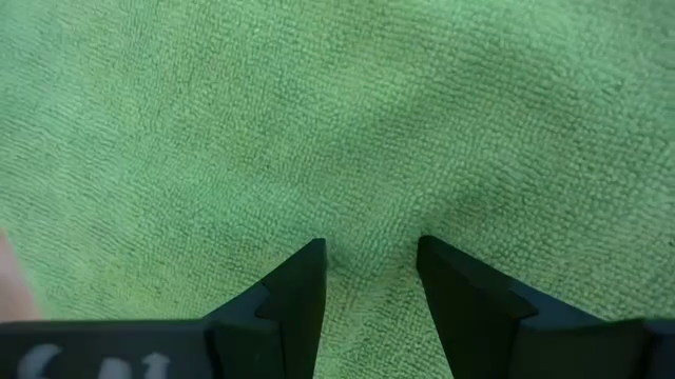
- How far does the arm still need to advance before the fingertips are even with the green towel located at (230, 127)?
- Approximately 1.9 centimeters
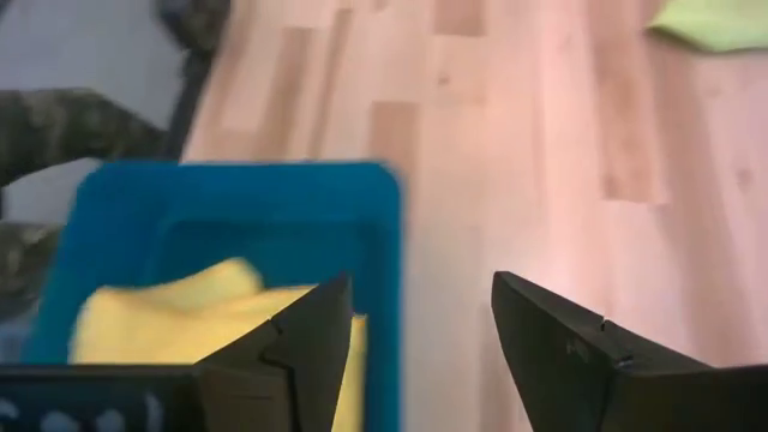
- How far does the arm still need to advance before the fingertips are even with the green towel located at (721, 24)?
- Approximately 27.4 centimeters
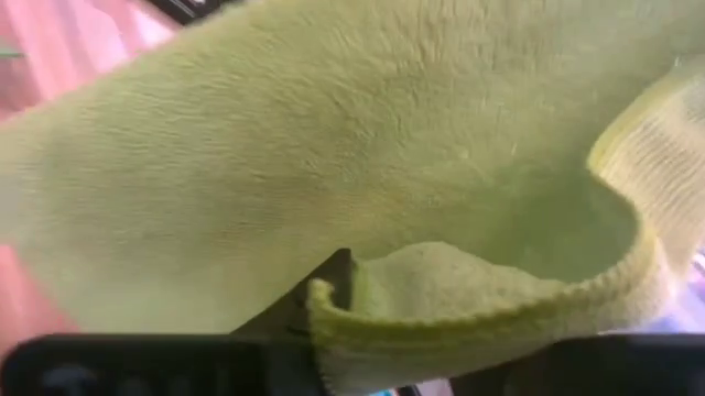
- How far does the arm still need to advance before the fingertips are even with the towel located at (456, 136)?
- Approximately 3.2 centimeters
